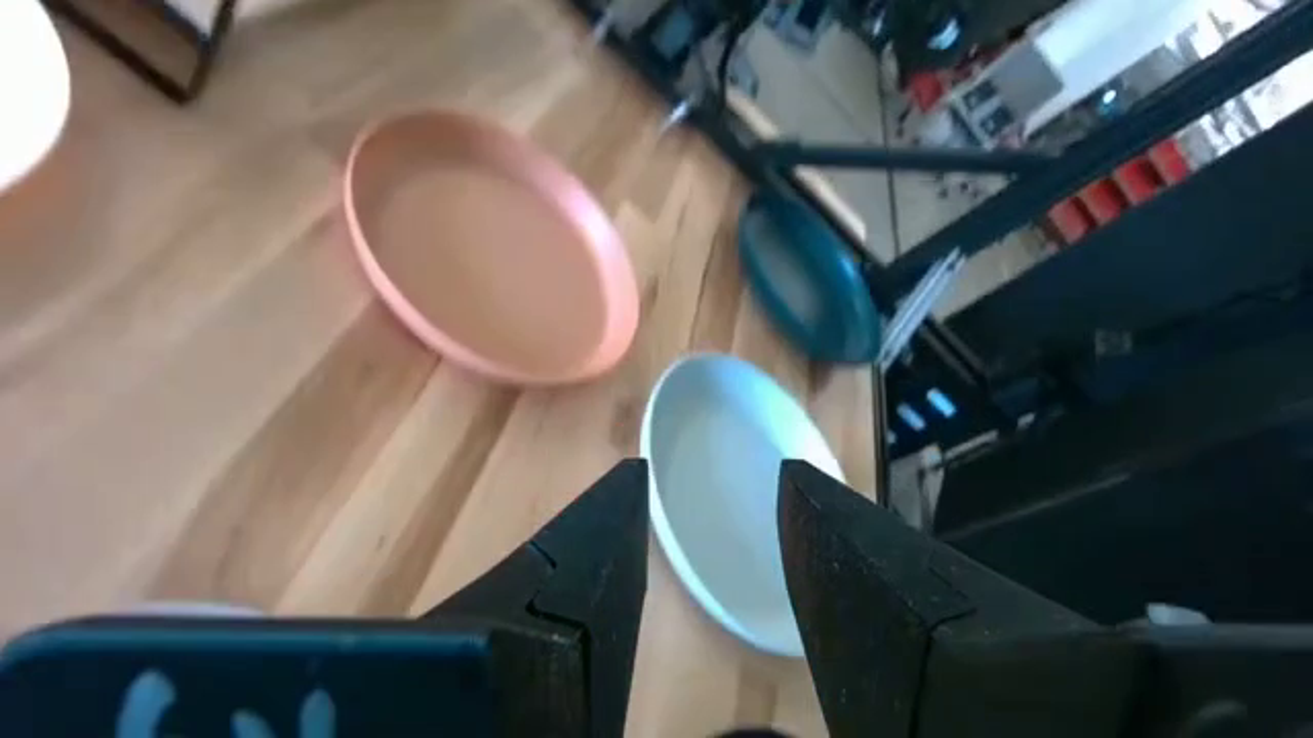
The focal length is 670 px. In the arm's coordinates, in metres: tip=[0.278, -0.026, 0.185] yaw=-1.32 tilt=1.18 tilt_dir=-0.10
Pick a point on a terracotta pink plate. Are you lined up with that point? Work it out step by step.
Terracotta pink plate: pixel (489, 247)
Where the gripper would land if lowered vertically: (308, 719)
Gap right in the image ≈ 0.016 m
Gap up in the image ≈ 0.260 m
Image right, in the arm's axes = (cos(yaw), sin(yaw)) = (cos(-1.32), sin(-1.32)) = (0.248, -0.969)
Image up, in the arm's axes = (-sin(yaw), cos(yaw)) = (0.969, 0.248)
Move = gap right × image right + gap up × image up = 0.016 × (0.248, -0.969) + 0.260 × (0.969, 0.248) = (0.256, 0.049) m
Target = tip + move = (0.278, -0.026) + (0.256, 0.049) = (0.534, 0.023) m
Distance to move = √(0.256² + 0.049²) = 0.261 m
Lined up (within 0.02 m)? 0.261 ≥ 0.02, so no
